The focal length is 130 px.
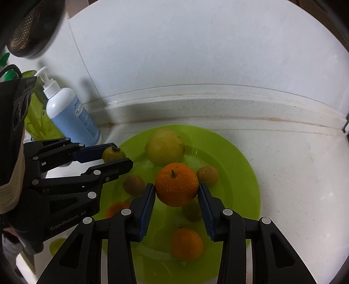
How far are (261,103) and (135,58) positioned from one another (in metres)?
0.23

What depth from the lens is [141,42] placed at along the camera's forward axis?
0.466 feet

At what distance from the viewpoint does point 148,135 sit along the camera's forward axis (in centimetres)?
20.7

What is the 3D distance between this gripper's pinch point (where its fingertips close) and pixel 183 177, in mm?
25

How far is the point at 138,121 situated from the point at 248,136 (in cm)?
21.1

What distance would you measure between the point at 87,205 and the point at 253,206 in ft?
0.54

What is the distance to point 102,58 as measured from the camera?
15.6 centimetres

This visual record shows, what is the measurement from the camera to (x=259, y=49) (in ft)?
0.42

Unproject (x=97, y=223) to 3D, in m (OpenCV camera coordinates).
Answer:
(-0.051, 0.047, 0.066)

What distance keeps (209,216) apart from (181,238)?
0.06m

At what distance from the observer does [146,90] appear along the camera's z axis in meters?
0.21

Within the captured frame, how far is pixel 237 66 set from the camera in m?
0.16

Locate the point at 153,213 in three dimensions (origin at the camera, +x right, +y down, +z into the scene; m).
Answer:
(-0.029, 0.078, 0.153)

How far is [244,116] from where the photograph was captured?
22.6cm

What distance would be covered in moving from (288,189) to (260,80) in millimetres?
182

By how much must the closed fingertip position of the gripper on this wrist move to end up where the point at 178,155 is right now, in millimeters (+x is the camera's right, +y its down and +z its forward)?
(1, -30, 34)

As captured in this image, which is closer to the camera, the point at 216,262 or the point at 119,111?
the point at 216,262

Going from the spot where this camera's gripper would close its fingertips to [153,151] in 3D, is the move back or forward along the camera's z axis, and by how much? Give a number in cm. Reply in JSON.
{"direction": "forward", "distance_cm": 3.1}

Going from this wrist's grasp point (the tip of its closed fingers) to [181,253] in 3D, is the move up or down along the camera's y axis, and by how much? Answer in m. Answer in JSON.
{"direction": "down", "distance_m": 0.063}

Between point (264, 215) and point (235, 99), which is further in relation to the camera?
point (235, 99)

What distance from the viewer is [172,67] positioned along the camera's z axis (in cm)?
17.8

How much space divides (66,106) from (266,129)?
33.8 centimetres

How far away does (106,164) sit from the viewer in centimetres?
12.1

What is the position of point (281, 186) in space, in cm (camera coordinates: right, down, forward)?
(15.5, 5.3, 14.9)

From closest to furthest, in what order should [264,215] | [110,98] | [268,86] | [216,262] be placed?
[216,262]
[264,215]
[268,86]
[110,98]

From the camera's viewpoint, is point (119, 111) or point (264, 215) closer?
point (264, 215)

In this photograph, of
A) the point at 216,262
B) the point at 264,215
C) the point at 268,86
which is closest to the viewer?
the point at 216,262
